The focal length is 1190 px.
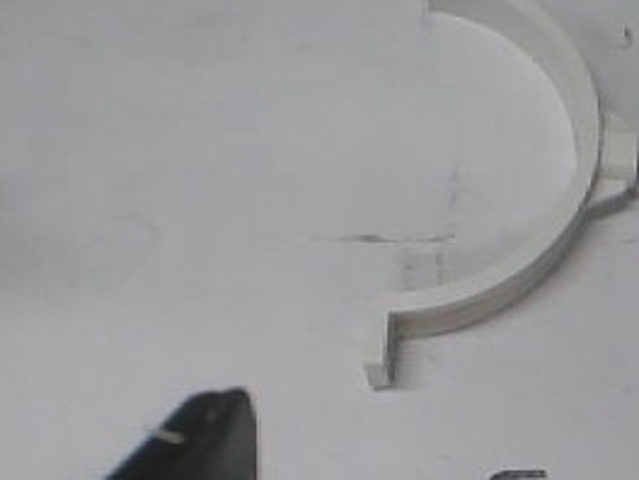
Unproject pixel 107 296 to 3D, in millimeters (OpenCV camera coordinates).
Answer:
(-61, 16, 363)

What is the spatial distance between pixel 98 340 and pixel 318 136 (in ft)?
0.291

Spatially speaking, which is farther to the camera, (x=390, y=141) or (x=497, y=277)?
(x=390, y=141)

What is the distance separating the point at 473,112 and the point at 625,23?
0.061m

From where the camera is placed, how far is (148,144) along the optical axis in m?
0.384

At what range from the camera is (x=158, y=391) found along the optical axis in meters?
0.349

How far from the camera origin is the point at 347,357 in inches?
13.62

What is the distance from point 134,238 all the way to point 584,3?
16.3 cm

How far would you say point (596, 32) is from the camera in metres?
0.382

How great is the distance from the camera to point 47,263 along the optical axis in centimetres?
37.1

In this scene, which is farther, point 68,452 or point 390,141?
point 390,141

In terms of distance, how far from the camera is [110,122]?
1.276 feet

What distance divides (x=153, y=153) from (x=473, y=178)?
0.100 m

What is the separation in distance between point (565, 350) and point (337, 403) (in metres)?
0.066

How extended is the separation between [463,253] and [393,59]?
7.3cm

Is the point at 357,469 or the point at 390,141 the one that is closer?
the point at 357,469

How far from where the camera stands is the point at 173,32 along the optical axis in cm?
40.2

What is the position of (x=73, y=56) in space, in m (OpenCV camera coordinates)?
(-0.079, -0.060, 0.402)

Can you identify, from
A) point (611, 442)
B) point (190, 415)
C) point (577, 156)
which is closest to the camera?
point (190, 415)

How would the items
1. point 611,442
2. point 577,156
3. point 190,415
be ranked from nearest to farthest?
point 190,415 < point 611,442 < point 577,156

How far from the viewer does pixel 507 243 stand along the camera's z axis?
1.163 feet

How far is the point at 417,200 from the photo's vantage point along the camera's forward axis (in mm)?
364

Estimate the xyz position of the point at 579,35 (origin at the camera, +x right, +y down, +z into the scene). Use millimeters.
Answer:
(85, -67, 382)
